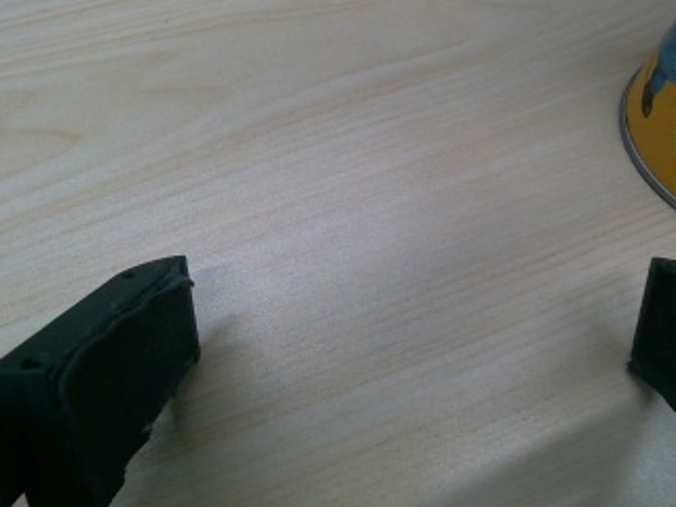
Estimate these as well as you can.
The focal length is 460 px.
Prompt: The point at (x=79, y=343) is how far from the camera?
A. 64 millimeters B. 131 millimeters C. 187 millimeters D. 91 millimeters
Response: A

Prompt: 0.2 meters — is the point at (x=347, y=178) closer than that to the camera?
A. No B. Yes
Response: B

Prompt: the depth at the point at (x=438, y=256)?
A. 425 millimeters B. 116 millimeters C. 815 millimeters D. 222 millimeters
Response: B

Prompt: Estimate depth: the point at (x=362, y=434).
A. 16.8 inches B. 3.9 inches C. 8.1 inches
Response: B

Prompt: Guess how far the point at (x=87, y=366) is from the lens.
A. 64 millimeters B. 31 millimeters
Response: A

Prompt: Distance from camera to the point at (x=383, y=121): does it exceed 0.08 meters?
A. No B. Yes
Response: B

